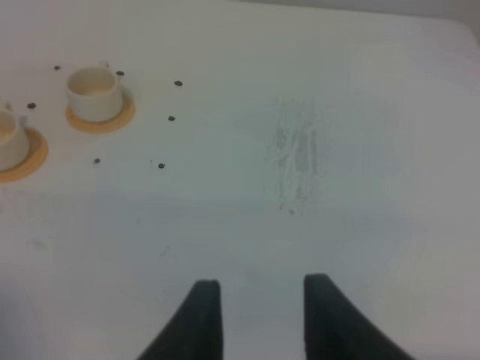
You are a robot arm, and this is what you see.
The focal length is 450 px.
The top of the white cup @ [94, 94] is 39mm above the table.
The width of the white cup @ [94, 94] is 53mm.
